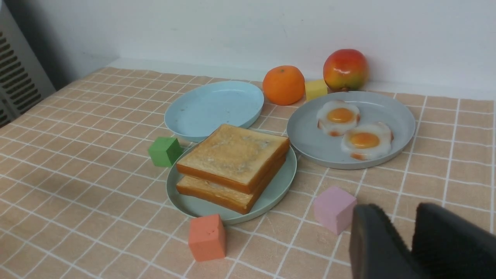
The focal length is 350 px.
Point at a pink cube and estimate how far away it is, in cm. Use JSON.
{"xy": [333, 209], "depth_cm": 39.3}
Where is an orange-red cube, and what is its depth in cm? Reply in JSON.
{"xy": [207, 236], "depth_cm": 39.7}
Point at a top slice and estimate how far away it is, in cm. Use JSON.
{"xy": [232, 154], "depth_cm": 48.8}
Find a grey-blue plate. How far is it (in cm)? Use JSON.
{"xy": [310, 145], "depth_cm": 54.0}
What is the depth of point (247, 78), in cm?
77.1
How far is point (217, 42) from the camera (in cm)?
79.8
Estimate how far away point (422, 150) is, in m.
0.490
